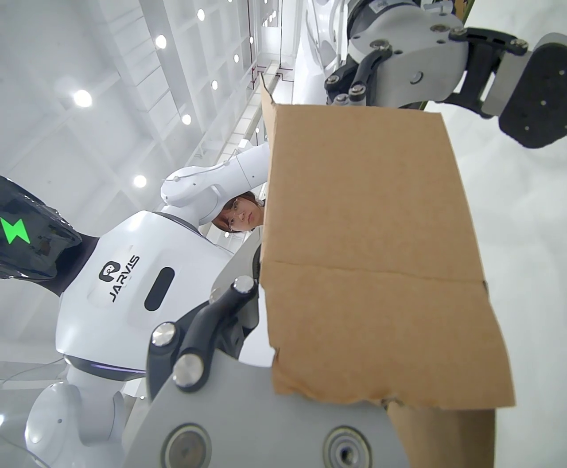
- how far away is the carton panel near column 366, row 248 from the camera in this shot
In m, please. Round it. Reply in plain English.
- The distance between the lens and the carton panel near column 366, row 248 is 0.07 m.
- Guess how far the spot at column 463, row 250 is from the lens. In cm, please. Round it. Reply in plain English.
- In camera coordinates, the spot at column 463, row 250 has a depth of 7 cm.
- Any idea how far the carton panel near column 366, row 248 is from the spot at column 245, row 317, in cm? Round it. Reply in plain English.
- Straight-line distance, the carton panel near column 366, row 248 to the spot at column 245, row 317: 5 cm.
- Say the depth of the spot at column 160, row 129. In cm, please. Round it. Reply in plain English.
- From the lens, the spot at column 160, row 129 is about 449 cm away.
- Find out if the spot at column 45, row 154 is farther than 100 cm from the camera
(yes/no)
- yes
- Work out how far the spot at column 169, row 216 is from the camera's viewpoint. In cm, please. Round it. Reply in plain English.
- From where the picture was taken, the spot at column 169, row 216 is about 44 cm away.
